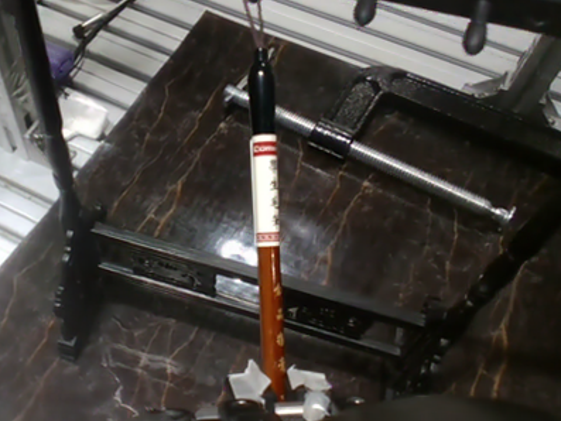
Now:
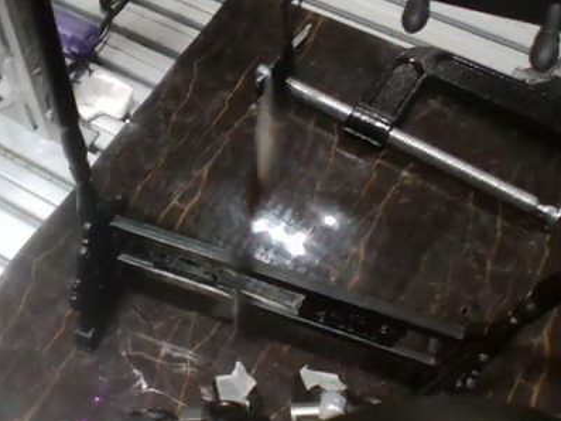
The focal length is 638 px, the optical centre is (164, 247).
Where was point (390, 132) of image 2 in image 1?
[351, 144]
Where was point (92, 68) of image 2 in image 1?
[67, 92]
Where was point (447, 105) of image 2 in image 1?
[403, 119]
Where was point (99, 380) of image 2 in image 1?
[82, 388]
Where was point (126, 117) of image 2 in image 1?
[101, 138]
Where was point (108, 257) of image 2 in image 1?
[89, 266]
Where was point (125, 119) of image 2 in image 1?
[100, 139]
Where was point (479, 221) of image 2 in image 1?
[437, 225]
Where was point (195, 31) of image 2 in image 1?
[165, 56]
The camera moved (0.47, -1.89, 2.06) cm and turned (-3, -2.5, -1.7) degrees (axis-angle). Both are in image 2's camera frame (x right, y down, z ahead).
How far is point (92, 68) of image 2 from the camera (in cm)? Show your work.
Match in image 1: (67, 92)
Lens distortion: small
Without the rotation = (67, 92) rotated by (3, 2.5, 1.7) degrees = (99, 55)
Parallax in y = 55 - 68 = -13 px
Pixels from centre = 55 - 247 = -192 px
Depth = (focal length * move down - pixels from centre * move ahead) / parallax = (638 * (-1.89) - (-192) * 2.06) / (-13) = (-1205.82 - (-395.52)) / (-13) = -810.3 / (-13) = 62.3 cm
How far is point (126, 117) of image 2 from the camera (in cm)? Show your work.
Match in image 1: (101, 138)
Lens distortion: small
Without the rotation = (101, 138) rotated by (3, 2.5, 1.7) degrees = (132, 102)
Parallax in y = 102 - 117 = -15 px
Pixels from centre = 102 - 247 = -145 px
Depth = (focal length * move down - pixels from centre * move ahead) / parallax = (638 * (-1.89) - (-145) * 2.06) / (-15) = (-1205.82 - (-298.7)) / (-15) = -907.12 / (-15) = 60.5 cm
